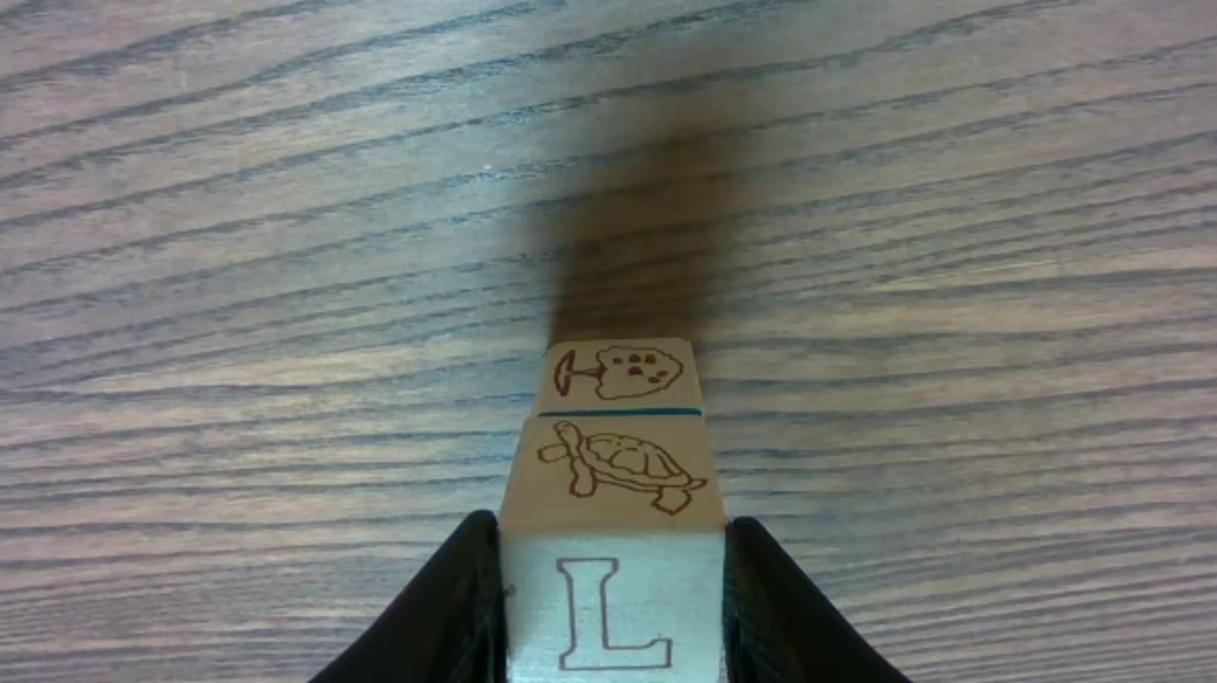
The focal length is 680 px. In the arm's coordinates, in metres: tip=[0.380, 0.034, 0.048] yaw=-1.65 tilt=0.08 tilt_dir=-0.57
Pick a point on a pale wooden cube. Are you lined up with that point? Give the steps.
Pale wooden cube: at (624, 377)
Spot straight below the gripper: (631, 552)
Offset right in the picture ≈ -0.001 m
Offset up in the picture ≈ 0.008 m
Picture right, in the arm's axes = (cos(yaw), sin(yaw)) = (cos(-1.65), sin(-1.65)) = (-0.079, -0.997)
Picture up, in the arm's axes = (-sin(yaw), cos(yaw)) = (0.997, -0.079)
Move = offset right × picture right + offset up × picture up = -0.001 × (-0.079, -0.997) + 0.008 × (0.997, -0.079) = (0.008, 0.000) m
Goal = tip + move = (0.380, 0.034) + (0.008, 0.000) = (0.388, 0.034) m
Length of the move = √(0.008² + 0.000²) = 0.008 m
Lined up (within 0.02 m)? 0.008 < 0.02, so yes
